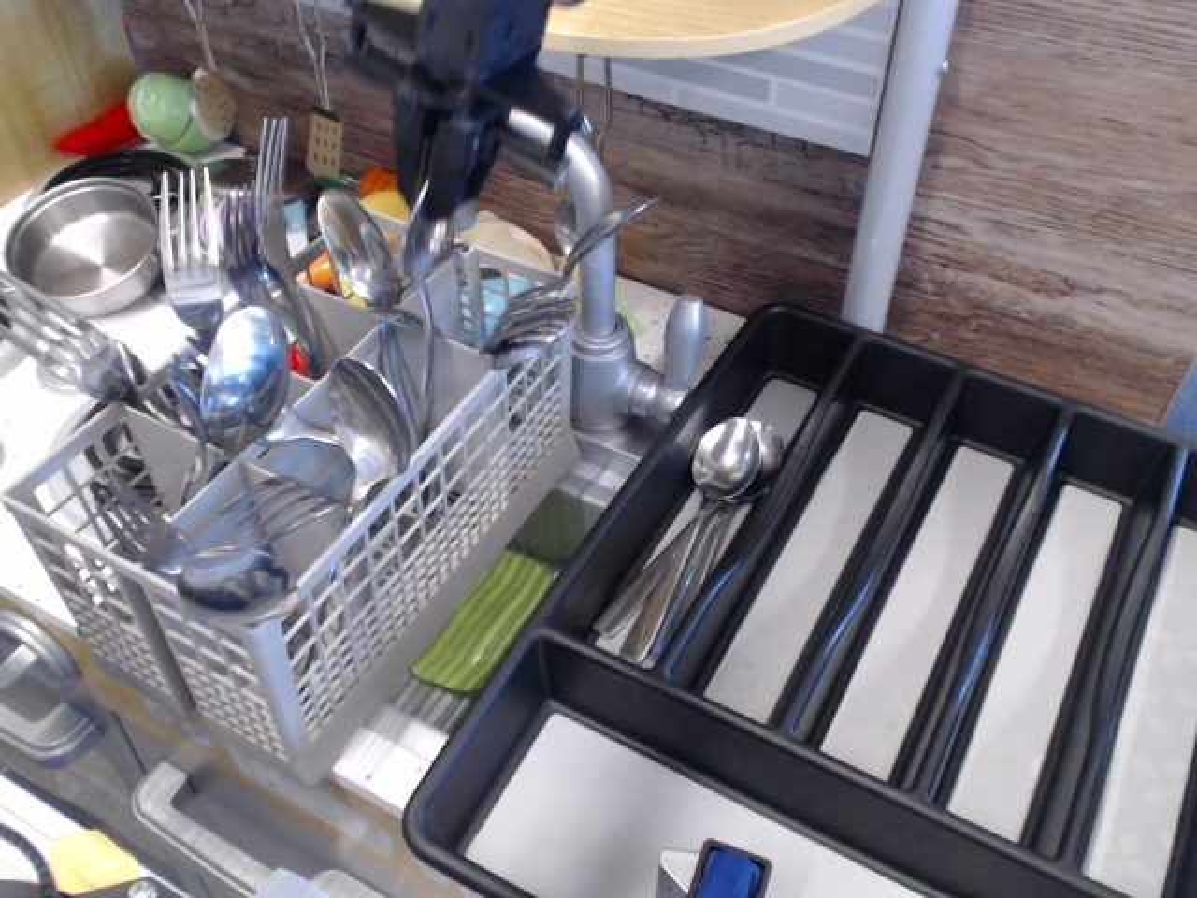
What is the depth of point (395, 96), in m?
0.425
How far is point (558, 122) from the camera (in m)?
0.405
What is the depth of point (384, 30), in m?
0.418
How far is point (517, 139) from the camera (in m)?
0.424
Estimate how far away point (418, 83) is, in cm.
42.4
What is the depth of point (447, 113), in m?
0.430
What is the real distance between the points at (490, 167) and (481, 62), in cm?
5.6
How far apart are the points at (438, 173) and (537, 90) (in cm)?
5.1
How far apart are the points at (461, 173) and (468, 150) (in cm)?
1.1
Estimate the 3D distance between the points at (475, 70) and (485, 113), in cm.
1.9
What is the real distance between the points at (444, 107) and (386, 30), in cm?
3.4
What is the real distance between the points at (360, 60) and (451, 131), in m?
0.051
